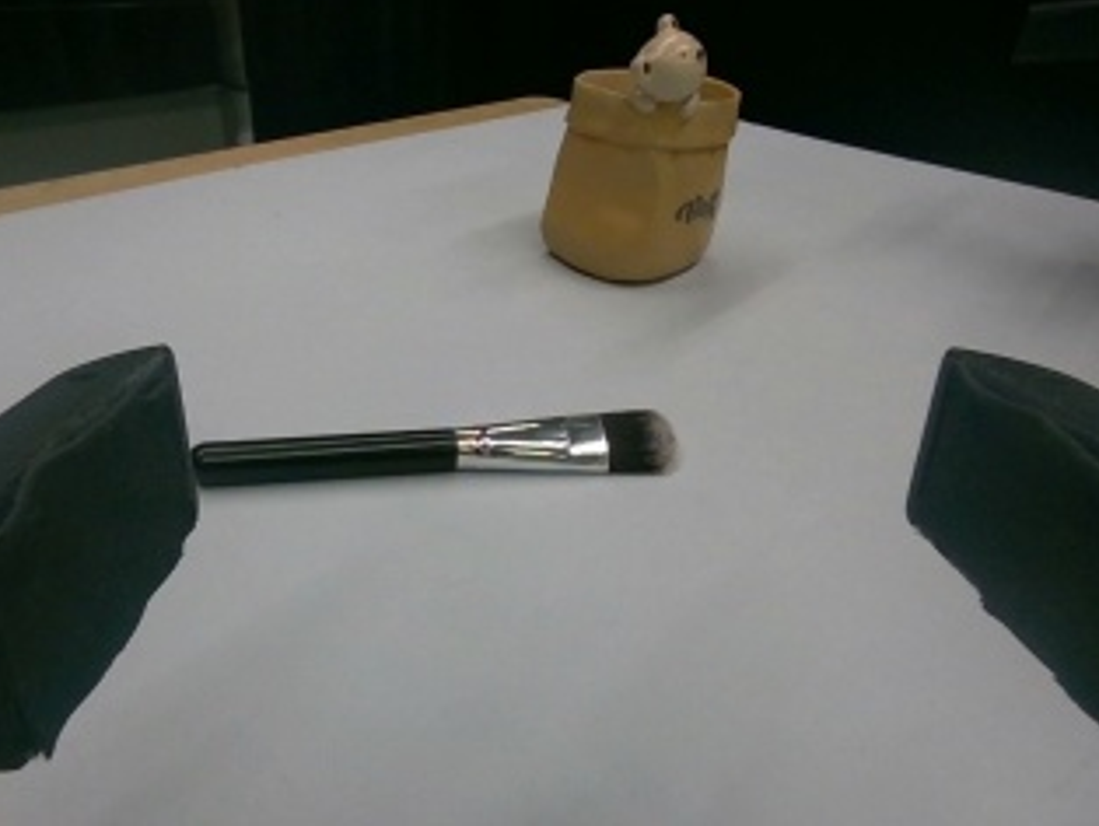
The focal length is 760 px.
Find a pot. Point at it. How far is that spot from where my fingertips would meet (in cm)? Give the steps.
Where the fingertips would meet: at (565, 419), depth: about 11.2 cm
Pot: at (631, 183), depth: about 32.1 cm
Ahead = object depth - fingertip depth = 32.1 - 11.2 = 20.9 cm
Right of the fingertips: about 4.7 cm
Down from the fingertips: about -9.6 cm
Straight-line distance = sqrt(ahead^2 + right^2 + down^2) = sqrt(20.9^2 + 4.7^2 + (-9.6)^2) = 23.5 cm
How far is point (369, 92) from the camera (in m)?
1.668
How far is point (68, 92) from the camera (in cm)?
149.3
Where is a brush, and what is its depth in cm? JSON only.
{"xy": [435, 453], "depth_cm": 21.9}
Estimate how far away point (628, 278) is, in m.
0.339
